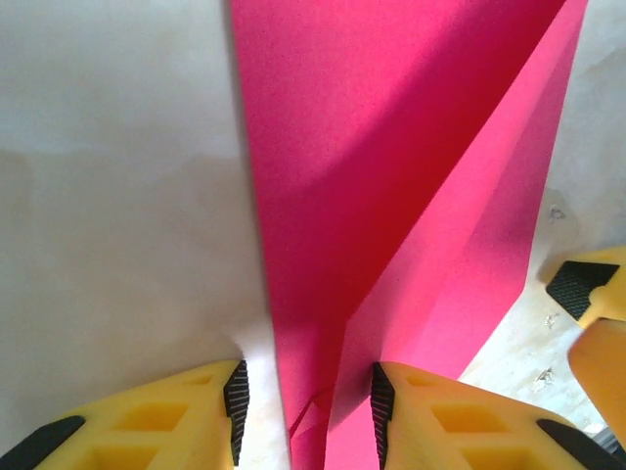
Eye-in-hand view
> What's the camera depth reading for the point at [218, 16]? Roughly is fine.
6 cm
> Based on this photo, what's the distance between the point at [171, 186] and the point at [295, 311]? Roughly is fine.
4 cm
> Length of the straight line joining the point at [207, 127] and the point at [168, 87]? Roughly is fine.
1 cm
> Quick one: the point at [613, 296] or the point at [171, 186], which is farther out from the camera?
the point at [613, 296]
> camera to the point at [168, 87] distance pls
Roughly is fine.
6 cm
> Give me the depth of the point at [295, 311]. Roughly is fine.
9 cm
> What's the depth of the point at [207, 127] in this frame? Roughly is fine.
7 cm
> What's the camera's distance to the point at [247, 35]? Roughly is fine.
6 cm
